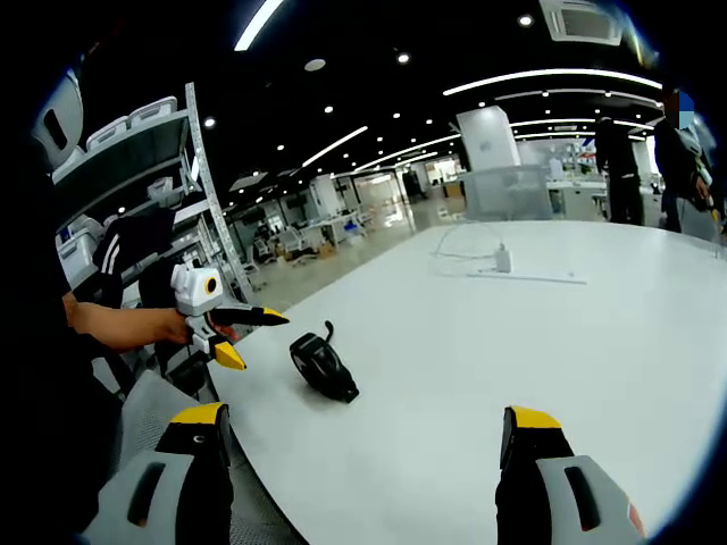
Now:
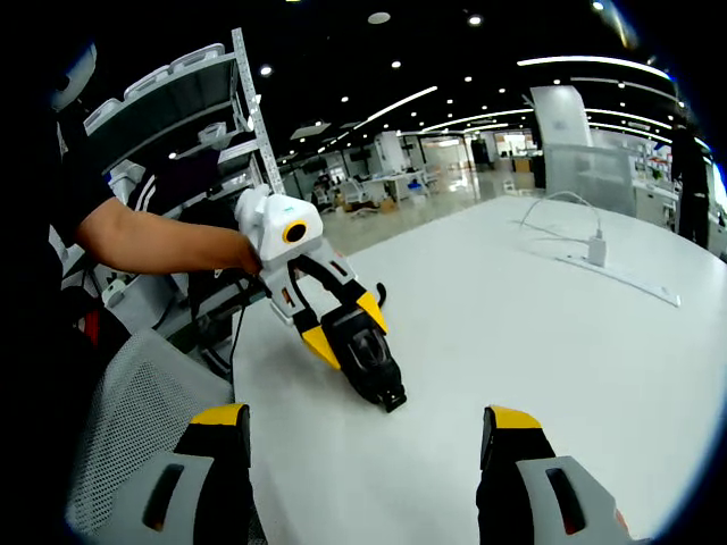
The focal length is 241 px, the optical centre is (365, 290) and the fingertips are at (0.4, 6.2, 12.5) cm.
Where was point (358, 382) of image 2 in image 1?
[321, 385]
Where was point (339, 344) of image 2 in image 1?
[305, 359]
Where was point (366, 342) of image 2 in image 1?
[323, 354]
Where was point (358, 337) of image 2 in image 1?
[318, 352]
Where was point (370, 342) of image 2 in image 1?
[327, 354]
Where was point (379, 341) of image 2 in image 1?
[333, 354]
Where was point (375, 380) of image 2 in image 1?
[334, 382]
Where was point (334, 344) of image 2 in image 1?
[302, 360]
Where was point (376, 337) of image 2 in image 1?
[330, 352]
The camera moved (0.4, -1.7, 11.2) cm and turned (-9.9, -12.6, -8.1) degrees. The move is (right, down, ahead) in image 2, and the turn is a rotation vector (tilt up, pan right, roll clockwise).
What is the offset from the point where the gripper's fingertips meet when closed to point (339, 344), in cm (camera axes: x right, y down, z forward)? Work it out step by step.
In image 1: (305, 359)
Lens distortion: too large to triangulate
Depth by eye ≈ 21.2 cm
Right of the camera ≈ -2.4 cm
Down from the camera ≈ 4.9 cm
From the fingertips = (right, down, depth) − fingertips = (-2.4, 4.9, 21.2) − (0.4, 6.2, 12.5) = (-2.8, -1.3, 8.7) cm
Between the fingers? no
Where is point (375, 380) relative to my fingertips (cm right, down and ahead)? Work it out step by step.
In image 1: (334, 382)
Lens distortion: small
With the camera's turn undone = (334, 382) rotated by (9.9, 12.6, 8.1) degrees = (378, 335)
Shift in y = 335 − 380 = -45 px
Pixels from centre = 335 − 290 = 45 px
Depth = (focal length × move down − pixels from centre × move ahead) ÷ shift = (241 × (-1.7) − 45 × 11.2) ÷ (-45) = (-409.7 − 504) ÷ (-45) = -913.7 ÷ (-45) = 20.3 cm
Right of the camera ≈ 0.8 cm
Down from the camera ≈ 8.0 cm
From the fingertips = (right, down, depth) − fingertips = (0.8, 8.0, 20.3) − (0.4, 6.2, 12.5) = (0.4, 1.8, 7.8) cm
Between the fingers? no
